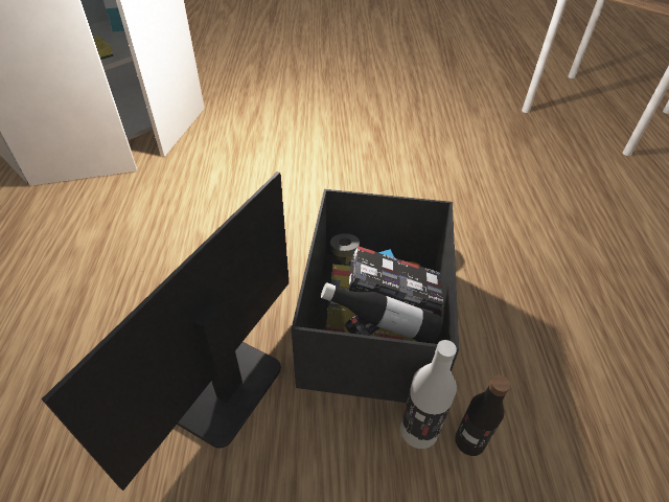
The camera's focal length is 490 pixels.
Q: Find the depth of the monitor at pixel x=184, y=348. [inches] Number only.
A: 32.9
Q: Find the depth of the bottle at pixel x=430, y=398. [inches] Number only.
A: 32.5
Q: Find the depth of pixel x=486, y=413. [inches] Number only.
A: 33.2
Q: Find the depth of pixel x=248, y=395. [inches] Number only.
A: 40.2
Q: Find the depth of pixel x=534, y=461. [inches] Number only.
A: 37.3
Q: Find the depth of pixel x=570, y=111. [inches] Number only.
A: 72.6
